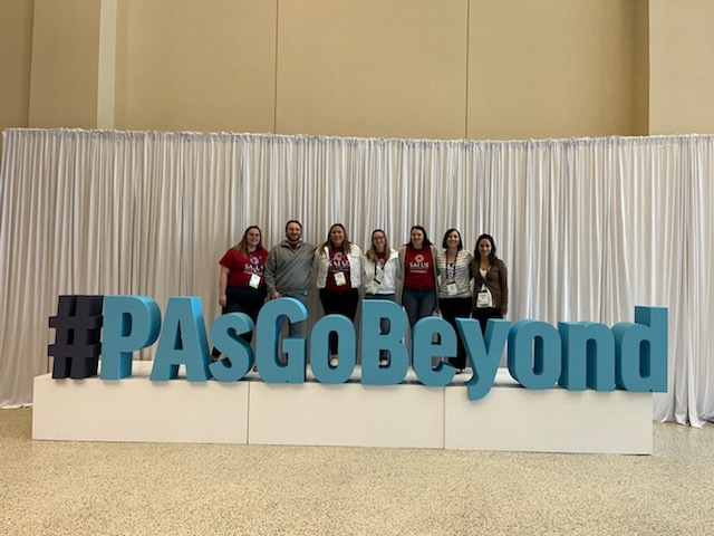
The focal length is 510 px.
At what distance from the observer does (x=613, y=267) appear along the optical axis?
4.63 metres

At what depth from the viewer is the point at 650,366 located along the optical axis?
11.0 feet

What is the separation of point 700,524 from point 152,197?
4734mm

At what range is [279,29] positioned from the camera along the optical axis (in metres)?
5.32

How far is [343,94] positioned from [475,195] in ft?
5.74

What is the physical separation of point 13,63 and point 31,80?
364mm

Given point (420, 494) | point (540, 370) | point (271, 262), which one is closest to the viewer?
point (420, 494)

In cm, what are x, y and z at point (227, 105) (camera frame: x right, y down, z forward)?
(-136, -170, 533)

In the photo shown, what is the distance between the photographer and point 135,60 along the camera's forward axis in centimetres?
538

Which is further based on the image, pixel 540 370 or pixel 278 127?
pixel 278 127

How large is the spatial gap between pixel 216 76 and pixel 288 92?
77 centimetres

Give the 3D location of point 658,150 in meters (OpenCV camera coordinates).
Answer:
(2.72, -1.06, 4.59)

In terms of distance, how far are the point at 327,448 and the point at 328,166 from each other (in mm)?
2662

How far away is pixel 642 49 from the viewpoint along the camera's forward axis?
5062mm

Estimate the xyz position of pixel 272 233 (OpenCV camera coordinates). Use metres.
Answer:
(-0.81, -0.33, 4.91)

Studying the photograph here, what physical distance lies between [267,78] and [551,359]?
12.9 ft

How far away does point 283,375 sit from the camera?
11.3ft

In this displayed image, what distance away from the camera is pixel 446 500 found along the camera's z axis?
2.53m

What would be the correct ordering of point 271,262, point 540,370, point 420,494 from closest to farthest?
point 420,494 → point 540,370 → point 271,262

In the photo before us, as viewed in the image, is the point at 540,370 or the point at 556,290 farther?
the point at 556,290

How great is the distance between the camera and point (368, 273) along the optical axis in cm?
453

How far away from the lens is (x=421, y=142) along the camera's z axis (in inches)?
193
